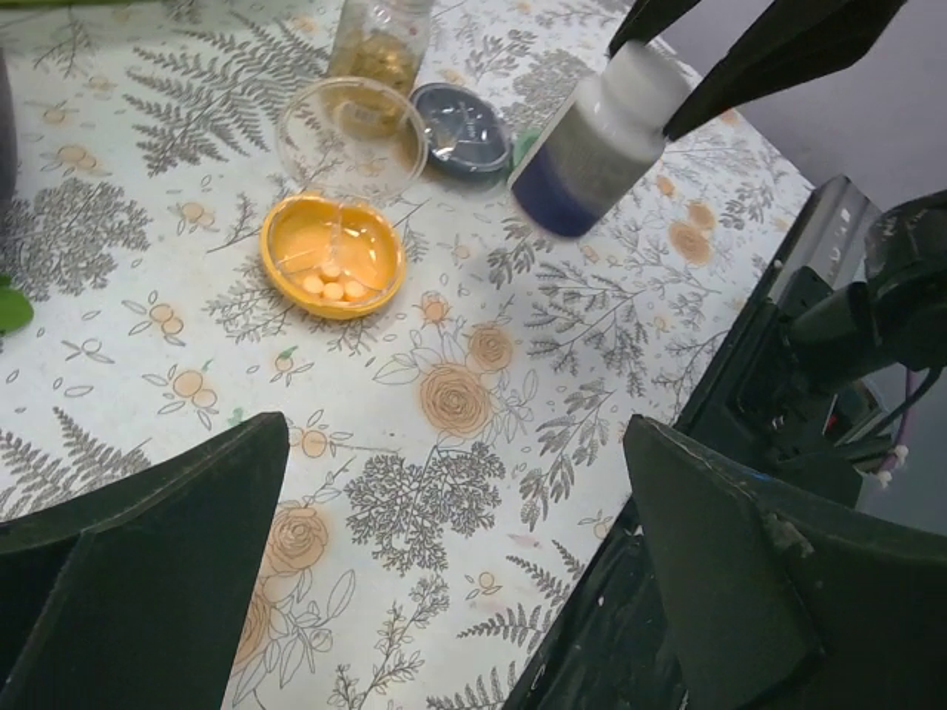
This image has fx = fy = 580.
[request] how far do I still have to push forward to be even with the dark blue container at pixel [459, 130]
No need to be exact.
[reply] 27 cm
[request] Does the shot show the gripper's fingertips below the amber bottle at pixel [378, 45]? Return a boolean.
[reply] True
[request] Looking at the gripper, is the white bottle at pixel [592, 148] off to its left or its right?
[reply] Right
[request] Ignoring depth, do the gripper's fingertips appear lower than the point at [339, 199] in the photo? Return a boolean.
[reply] True
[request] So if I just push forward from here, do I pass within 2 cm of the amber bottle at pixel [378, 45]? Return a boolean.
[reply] False
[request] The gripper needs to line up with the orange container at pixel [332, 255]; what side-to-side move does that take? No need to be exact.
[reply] Left: 7 cm
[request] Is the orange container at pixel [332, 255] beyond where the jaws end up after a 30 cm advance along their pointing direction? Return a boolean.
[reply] False
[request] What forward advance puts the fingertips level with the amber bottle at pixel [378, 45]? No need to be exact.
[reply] 25 cm
